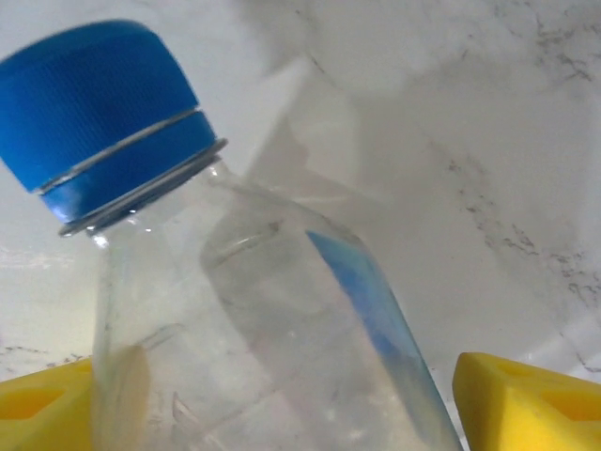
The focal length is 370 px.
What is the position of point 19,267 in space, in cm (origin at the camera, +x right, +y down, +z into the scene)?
(-7.0, 1.0, 9.1)

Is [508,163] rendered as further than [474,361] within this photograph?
Yes

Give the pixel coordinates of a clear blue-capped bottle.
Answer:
(272, 319)

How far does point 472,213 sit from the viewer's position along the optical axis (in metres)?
0.111

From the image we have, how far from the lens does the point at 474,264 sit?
11.7cm

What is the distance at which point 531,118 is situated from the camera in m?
0.105

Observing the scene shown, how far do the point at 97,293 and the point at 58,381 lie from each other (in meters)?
0.028

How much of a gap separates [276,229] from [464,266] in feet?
0.208

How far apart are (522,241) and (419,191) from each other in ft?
0.139

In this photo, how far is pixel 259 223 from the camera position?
0.092 meters

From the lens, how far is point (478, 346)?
0.420 feet

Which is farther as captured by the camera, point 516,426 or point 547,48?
point 547,48

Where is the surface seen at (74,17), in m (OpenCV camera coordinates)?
(-0.048, -0.045, 0.078)

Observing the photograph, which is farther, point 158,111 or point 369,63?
point 369,63

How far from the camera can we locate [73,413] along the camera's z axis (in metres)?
0.065

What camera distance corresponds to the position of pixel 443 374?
129 mm

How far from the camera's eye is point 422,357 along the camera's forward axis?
12.3 cm

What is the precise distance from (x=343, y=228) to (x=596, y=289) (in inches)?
3.94
